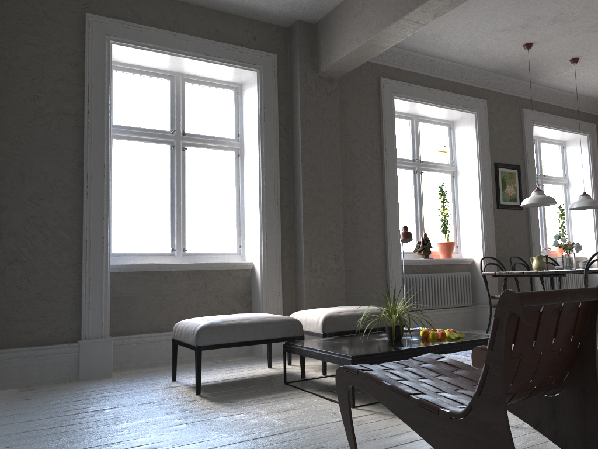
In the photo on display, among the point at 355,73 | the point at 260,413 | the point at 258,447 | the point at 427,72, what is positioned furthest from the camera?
the point at 427,72

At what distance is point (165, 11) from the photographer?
4.67 meters

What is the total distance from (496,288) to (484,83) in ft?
8.82

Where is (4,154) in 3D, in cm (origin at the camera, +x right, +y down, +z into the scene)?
(-239, -53, 391)

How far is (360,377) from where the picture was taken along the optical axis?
2123mm

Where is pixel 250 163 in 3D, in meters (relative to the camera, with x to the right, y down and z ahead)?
(-0.71, -0.61, 5.19)

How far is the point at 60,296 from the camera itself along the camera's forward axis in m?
4.01

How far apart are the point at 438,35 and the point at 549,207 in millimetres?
9642

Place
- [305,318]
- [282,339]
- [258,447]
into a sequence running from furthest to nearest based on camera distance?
[305,318] → [282,339] → [258,447]

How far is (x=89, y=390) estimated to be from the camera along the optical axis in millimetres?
3648

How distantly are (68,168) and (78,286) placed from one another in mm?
943

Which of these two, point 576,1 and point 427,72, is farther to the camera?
point 427,72

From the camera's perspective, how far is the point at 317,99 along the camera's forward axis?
5214 millimetres

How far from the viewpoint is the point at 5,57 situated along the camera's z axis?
156 inches

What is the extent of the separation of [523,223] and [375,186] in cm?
253

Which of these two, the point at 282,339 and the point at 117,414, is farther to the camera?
the point at 282,339

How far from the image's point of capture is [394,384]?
1.99 metres

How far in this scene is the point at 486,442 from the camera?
1.57 metres

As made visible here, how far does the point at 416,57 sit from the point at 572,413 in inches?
198

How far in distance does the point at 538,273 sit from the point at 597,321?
3.70 m

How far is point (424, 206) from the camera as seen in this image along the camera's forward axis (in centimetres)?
1146

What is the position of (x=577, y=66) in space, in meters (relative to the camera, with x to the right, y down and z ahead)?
(3.29, -2.02, 6.63)

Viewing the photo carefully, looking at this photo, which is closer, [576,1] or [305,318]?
[305,318]
